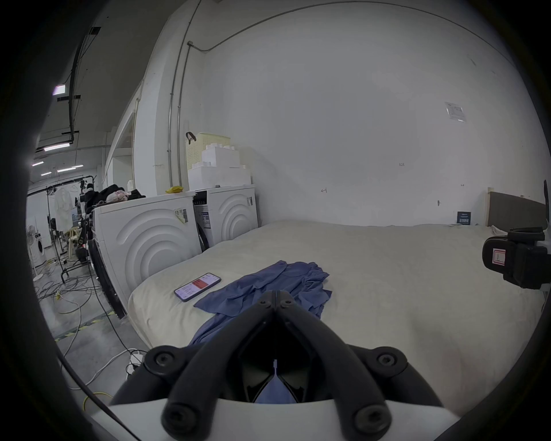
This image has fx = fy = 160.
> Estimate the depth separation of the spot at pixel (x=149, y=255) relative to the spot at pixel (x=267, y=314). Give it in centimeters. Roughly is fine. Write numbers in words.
Fifty-two centimetres
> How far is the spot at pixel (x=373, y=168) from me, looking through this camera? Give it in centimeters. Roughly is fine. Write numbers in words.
One hundred five centimetres
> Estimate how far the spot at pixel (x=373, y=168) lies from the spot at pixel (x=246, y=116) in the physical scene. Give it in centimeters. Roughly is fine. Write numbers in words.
One hundred thirty-one centimetres
